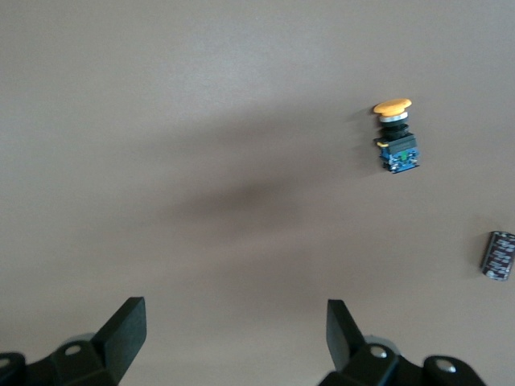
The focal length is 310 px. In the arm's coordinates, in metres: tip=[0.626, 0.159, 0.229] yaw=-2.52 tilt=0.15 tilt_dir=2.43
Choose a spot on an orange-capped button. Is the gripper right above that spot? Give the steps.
Orange-capped button: pixel (396, 137)
Where the gripper would land: (242, 193)
Error right in the image ≈ 0.178 m
Error up in the image ≈ 0.070 m
Image right, in the arm's axes = (cos(yaw), sin(yaw)) = (cos(-2.52), sin(-2.52)) = (-0.813, -0.582)
Image up, in the arm's axes = (-sin(yaw), cos(yaw)) = (0.582, -0.813)
Move = error right × image right + error up × image up = 0.178 × (-0.813, -0.582) + 0.070 × (0.582, -0.813) = (-0.104, -0.161) m
Target = tip + move = (0.626, 0.159) + (-0.104, -0.161) = (0.522, -0.002) m
Distance to move = √((-0.104)² + (-0.161)²) = 0.192 m
Lined up (within 0.02 m)? 0.192 ≥ 0.02, so no
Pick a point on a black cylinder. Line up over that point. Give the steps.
Black cylinder: pixel (499, 254)
Where the gripper would land: (242, 193)
Error right in the image ≈ 0.341 m
Error up in the image ≈ -0.089 m
Image right, in the arm's axes = (cos(yaw), sin(yaw)) = (cos(-2.52), sin(-2.52)) = (-0.813, -0.582)
Image up, in the arm's axes = (-sin(yaw), cos(yaw)) = (0.582, -0.813)
Move = error right × image right + error up × image up = 0.341 × (-0.813, -0.582) + (-0.089) × (0.582, -0.813) = (-0.329, -0.126) m
Target = tip + move = (0.626, 0.159) + (-0.329, -0.126) = (0.297, 0.033) m
Distance to move = √((-0.329)² + (-0.126)²) = 0.352 m
Already lined up (within 0.02 m)? 0.352 ≥ 0.02, so no
